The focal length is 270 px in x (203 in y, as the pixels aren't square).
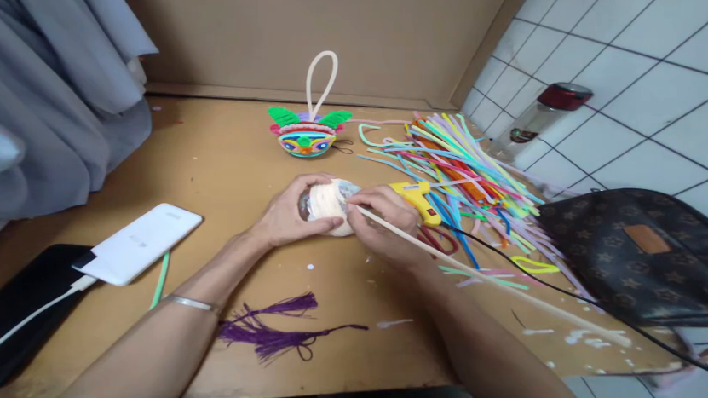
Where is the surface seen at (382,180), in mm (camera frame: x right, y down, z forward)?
(51, -47, 498)

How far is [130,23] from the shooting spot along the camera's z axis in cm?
39.4

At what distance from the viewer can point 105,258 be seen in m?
0.29

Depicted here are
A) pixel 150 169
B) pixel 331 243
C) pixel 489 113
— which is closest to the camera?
pixel 331 243

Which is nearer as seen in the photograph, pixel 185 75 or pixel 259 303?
pixel 259 303

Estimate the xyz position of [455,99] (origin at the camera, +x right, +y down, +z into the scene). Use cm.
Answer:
(29.2, -38.7, 79.3)

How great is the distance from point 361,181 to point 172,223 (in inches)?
12.31

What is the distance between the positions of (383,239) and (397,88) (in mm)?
693

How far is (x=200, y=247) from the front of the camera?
1.156 ft

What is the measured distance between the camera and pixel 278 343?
0.29m

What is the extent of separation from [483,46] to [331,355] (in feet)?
2.96

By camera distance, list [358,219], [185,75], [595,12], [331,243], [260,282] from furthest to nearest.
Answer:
[185,75] > [595,12] > [331,243] > [260,282] > [358,219]

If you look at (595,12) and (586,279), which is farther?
(595,12)

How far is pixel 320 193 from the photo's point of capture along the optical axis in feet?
1.09

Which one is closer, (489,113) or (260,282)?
(260,282)

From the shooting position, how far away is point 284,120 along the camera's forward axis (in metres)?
0.44

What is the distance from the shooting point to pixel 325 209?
1.065 ft

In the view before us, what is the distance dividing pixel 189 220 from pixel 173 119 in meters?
0.37

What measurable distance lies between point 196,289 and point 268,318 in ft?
0.31

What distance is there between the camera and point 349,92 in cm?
76.2

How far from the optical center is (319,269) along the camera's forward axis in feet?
1.17

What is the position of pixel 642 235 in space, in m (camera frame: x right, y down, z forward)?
(0.364, 0.060, 0.382)

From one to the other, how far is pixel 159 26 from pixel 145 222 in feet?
2.09
